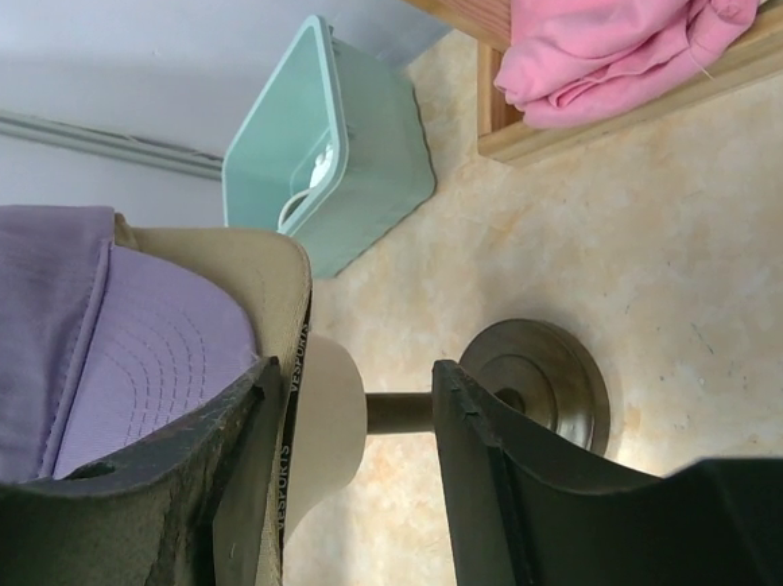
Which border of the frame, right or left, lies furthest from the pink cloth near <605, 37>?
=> left
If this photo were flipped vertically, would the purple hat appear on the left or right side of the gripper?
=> left
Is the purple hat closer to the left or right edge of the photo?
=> left
